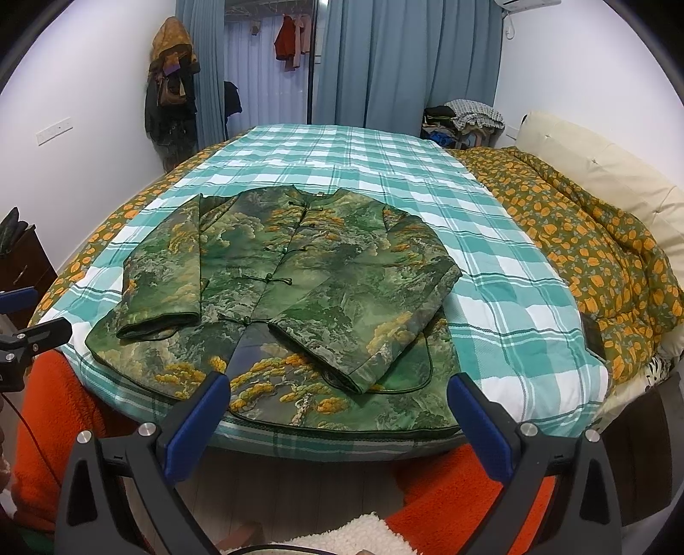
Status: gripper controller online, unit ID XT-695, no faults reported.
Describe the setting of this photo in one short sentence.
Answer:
It is a bedroom with white walls and long curtains at the far end.
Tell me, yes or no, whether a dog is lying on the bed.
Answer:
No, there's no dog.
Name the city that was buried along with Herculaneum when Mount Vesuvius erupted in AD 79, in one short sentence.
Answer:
The city was Pompeii.
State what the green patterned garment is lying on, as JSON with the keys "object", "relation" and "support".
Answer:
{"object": "green patterned garment", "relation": "on", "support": "checked bed cover"}
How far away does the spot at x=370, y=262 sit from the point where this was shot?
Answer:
41.7 cm.
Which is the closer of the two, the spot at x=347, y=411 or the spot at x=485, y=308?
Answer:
The spot at x=347, y=411.
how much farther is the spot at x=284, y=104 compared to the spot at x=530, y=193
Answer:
219.2 cm.
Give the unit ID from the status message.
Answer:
XT-695
